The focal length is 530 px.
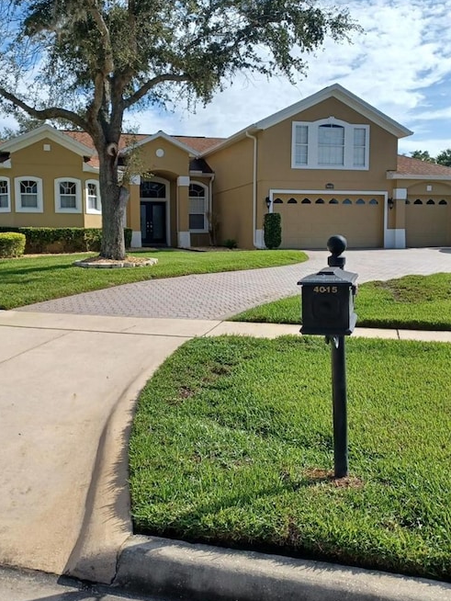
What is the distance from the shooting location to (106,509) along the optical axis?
3.22m

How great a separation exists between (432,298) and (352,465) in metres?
7.14

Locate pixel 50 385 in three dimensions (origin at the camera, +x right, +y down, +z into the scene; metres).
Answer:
(-1.81, 0.88, 5.51)

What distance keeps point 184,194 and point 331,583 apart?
2354 centimetres

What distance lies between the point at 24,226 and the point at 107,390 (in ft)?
62.6

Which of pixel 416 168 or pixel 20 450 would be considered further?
pixel 416 168

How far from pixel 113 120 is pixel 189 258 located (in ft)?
15.8

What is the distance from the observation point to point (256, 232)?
23.5 meters

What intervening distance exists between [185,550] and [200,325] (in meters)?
5.54

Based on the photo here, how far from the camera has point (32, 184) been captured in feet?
74.6

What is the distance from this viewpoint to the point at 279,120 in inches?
922

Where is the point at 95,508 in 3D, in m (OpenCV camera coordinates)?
(-0.79, 1.26, 3.26)

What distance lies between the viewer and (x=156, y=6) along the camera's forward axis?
13874 mm

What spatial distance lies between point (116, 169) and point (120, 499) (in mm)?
13489

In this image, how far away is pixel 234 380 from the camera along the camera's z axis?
536cm

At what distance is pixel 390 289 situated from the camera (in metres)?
11.1

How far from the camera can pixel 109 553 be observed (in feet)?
9.29

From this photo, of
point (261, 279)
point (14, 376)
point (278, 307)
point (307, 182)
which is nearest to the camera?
point (14, 376)

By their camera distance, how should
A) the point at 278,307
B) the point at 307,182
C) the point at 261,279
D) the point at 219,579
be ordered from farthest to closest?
the point at 307,182
the point at 261,279
the point at 278,307
the point at 219,579

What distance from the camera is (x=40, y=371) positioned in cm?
596

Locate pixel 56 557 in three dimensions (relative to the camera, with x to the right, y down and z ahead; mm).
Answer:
(-923, 1398, 2918)

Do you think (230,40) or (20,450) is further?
(230,40)

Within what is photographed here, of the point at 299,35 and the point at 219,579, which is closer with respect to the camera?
the point at 219,579
